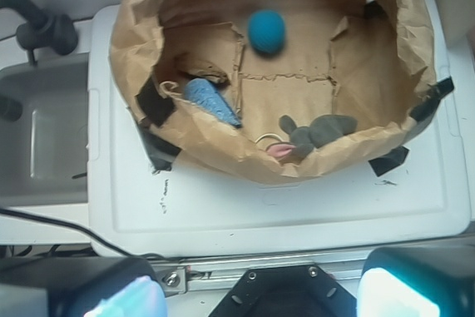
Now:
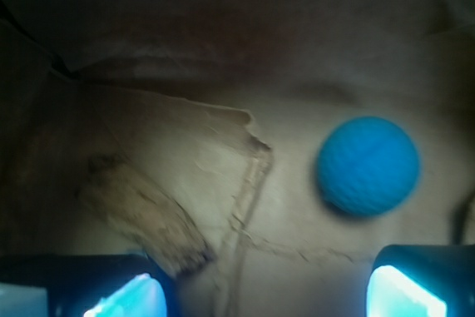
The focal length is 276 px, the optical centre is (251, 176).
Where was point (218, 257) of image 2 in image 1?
[231, 81]
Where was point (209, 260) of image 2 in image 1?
[228, 81]
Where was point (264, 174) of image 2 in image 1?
[243, 47]
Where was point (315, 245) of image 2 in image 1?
[270, 73]
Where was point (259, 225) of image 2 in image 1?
[245, 69]
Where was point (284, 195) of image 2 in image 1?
[253, 56]
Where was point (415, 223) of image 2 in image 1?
[312, 57]
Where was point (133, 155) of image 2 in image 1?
[191, 52]
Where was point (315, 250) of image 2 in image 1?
[270, 75]
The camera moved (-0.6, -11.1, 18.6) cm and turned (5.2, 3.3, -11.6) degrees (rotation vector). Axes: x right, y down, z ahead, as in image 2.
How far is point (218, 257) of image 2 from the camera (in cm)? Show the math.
Same point in image 1: (231, 81)
Lens distortion: small
Corrected for the turn = (231, 81) rotated by (-5.2, -3.3, 11.6) degrees = (232, 104)
Parallax in y = 104 − 257 = -153 px
Pixels from centre = 104 − 176 = -72 px
Depth = (focal length × move down − pixels from centre × move ahead) / parallax = (276 × (-11.1) − (-72) × 18.6) / (-153) = (-3063.6 − (-1339.2)) / (-153) = -1724.4 / (-153) = 11.3 cm
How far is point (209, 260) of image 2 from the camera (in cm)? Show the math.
Same point in image 1: (228, 81)
Lens distortion: small
Corrected for the turn = (228, 81) rotated by (-5.2, -3.3, 11.6) degrees = (230, 104)
Parallax in y = 104 − 260 = -156 px
Pixels from centre = 104 − 176 = -72 px
Depth = (focal length × move down − pixels from centre × move ahead) / parallax = (276 × (-11.1) − (-72) × 18.6) / (-156) = (-3063.6 − (-1339.2)) / (-156) = -1724.4 / (-156) = 11.1 cm
